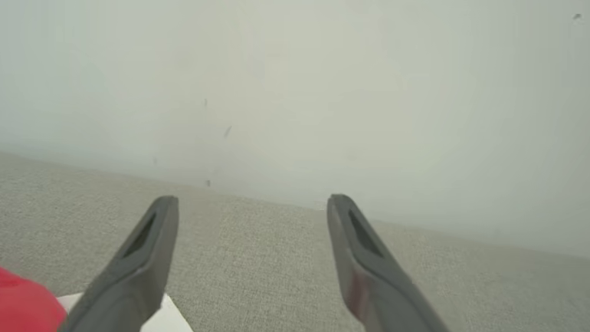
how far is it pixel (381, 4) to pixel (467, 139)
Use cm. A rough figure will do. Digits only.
20
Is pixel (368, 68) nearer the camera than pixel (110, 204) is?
no
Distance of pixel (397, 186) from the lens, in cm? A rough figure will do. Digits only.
52
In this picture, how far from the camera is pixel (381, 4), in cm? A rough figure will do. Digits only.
43
